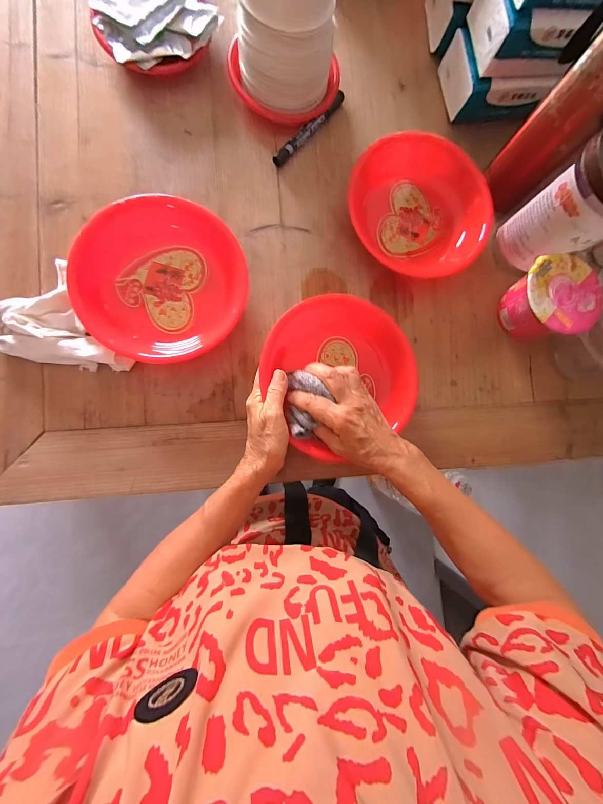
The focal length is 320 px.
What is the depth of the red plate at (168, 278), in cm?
37.9
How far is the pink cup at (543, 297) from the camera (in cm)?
41.9
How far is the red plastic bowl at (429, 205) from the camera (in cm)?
42.6
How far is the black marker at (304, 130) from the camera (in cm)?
43.1
